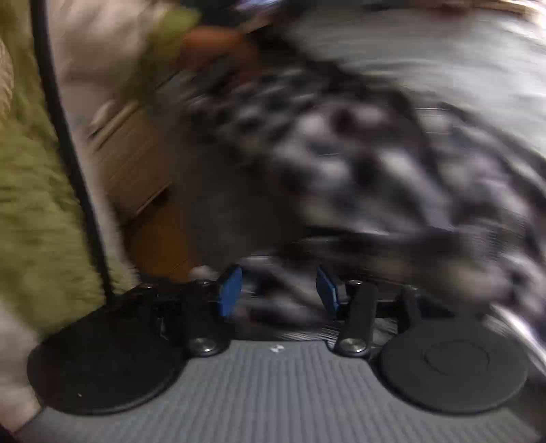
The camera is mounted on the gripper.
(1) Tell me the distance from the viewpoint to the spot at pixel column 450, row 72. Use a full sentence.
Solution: Along the camera's viewing axis, the spot at pixel column 450, row 72 is 0.218 m out.
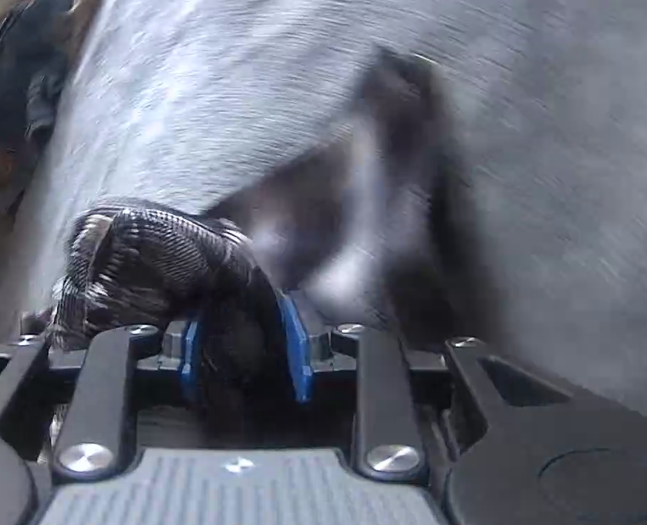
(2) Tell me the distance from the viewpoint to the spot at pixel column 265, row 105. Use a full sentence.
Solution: Along the camera's viewing axis, the spot at pixel column 265, row 105 is 0.251 m out.
